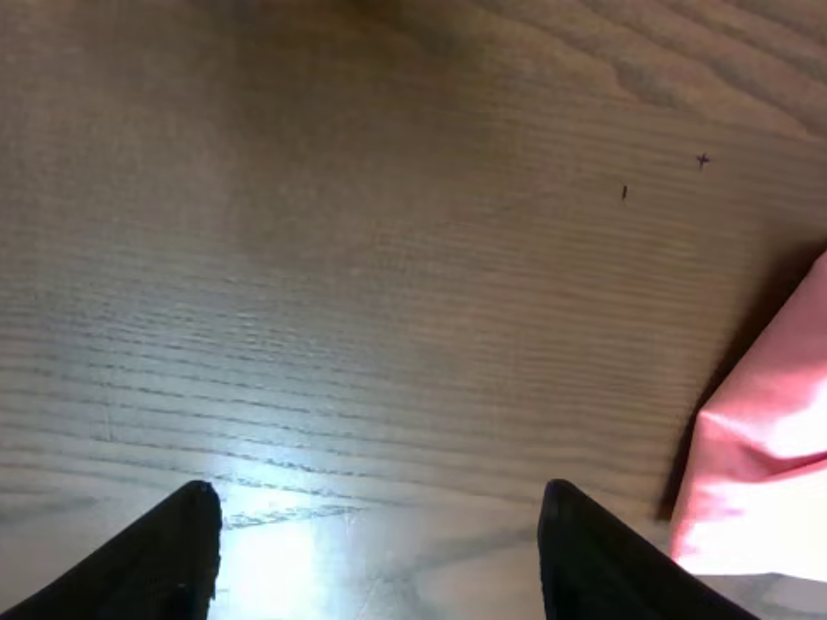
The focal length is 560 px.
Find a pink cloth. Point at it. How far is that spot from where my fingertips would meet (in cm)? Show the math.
Where the fingertips would meet: at (363, 509), depth ≈ 9.5 cm
Pink cloth: at (796, 507), depth ≈ 25.3 cm
Forward = object depth − fingertip depth = 25.3 − 9.5 = 15.8 cm
Right of the fingertips ≈ 19.7 cm
Down from the fingertips ≈ 5.6 cm
Straight-line distance = √(forward² + right² + down²) = √(15.8² + 19.7² + 5.6²) = 25.9 cm
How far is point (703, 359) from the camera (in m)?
0.254
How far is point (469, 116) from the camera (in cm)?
21.2
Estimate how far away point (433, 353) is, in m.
0.228
